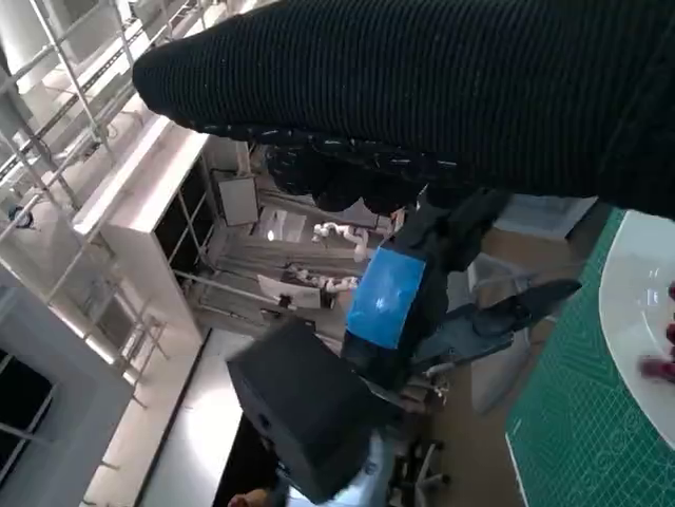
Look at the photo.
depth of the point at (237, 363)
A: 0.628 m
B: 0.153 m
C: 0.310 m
B
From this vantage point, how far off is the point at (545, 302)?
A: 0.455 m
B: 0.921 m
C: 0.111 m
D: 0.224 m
D
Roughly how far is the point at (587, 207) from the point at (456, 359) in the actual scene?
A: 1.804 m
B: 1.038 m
A
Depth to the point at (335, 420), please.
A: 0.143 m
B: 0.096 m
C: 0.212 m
A
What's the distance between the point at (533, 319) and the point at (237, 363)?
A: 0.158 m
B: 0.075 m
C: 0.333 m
A
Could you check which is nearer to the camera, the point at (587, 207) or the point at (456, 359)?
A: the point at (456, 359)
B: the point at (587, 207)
A
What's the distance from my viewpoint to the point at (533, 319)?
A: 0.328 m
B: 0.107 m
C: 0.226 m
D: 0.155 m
C
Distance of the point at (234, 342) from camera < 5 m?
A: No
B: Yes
B
